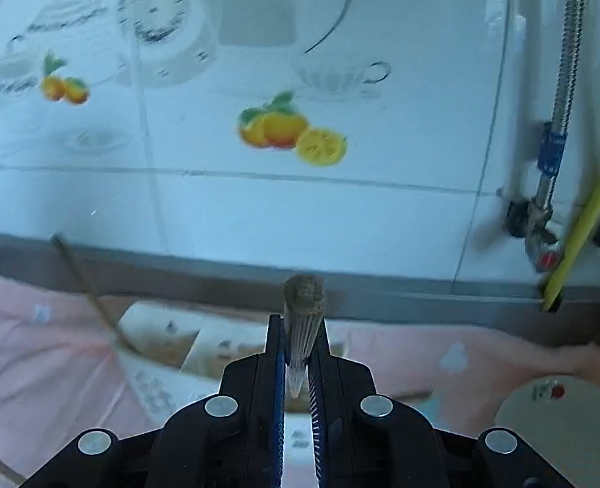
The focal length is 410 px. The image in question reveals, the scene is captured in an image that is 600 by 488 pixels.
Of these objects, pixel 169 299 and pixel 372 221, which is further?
pixel 169 299

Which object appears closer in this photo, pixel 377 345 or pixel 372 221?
pixel 372 221

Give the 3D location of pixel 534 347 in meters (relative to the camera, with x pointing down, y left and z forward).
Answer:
(0.124, -0.277, 0.410)

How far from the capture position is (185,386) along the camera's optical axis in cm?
30.3

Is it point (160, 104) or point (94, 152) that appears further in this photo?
point (94, 152)

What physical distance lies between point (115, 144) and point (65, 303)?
0.24 m

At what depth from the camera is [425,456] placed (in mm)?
65

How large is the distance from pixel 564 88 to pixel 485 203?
14.2cm

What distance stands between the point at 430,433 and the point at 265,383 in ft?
0.12

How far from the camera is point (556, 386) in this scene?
0.39 m

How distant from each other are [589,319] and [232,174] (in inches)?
17.94

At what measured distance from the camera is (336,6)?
0.941 feet

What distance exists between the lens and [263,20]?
30.1 cm

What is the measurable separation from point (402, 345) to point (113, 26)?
17.60 inches

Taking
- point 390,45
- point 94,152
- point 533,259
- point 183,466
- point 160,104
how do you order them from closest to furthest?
point 183,466 < point 390,45 < point 533,259 < point 160,104 < point 94,152

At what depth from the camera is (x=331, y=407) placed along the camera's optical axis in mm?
83

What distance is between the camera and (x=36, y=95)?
0.36 meters

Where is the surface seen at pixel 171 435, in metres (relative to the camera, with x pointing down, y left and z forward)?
(0.036, 0.024, 0.068)

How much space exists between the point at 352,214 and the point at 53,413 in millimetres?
410

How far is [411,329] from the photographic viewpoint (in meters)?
0.43

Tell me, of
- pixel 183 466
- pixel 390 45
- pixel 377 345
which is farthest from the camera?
pixel 377 345

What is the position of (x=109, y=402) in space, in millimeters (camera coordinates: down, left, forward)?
(186, 220, 410)

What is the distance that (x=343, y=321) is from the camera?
0.44 meters
